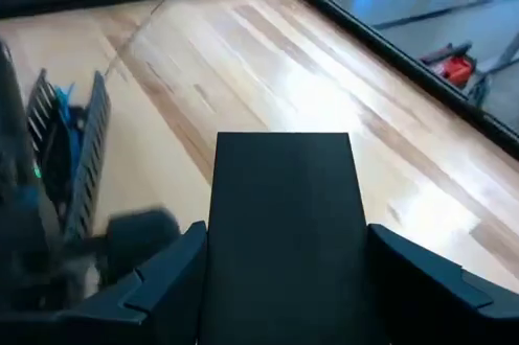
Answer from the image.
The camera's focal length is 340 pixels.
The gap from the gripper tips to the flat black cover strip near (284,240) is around 1.7 centimeters.
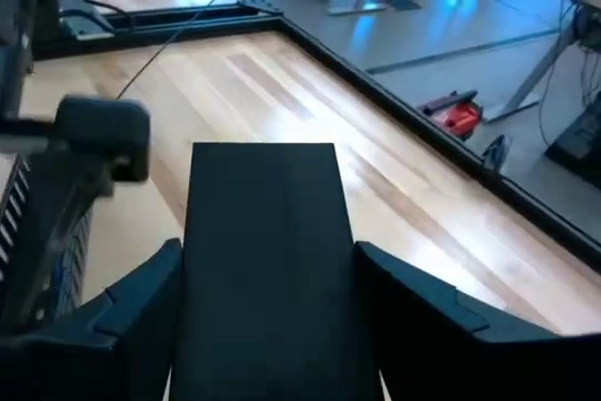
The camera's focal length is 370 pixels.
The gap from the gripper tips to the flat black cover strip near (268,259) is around 1.5 centimeters.
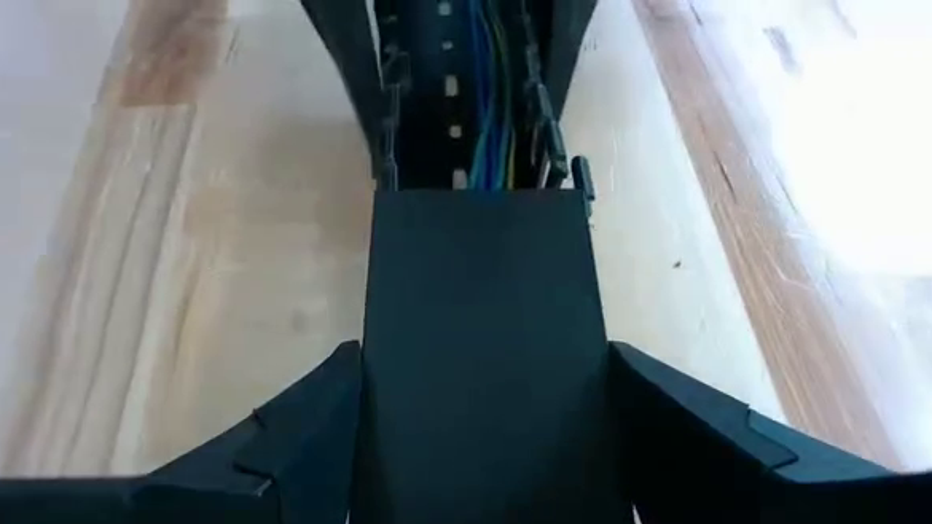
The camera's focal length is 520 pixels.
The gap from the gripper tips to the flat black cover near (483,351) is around 1.6 centimeters.
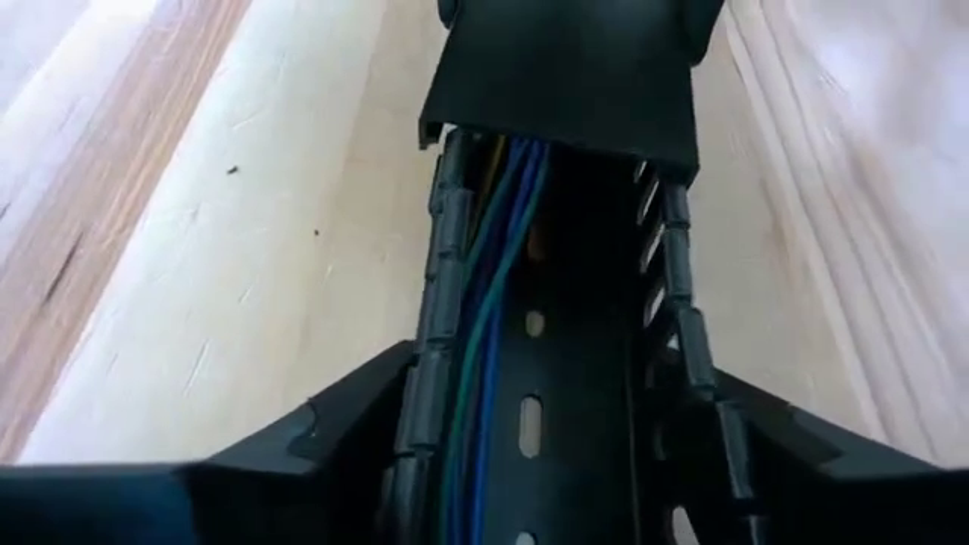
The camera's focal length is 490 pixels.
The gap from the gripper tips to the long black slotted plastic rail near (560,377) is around 0.7 centimeters.
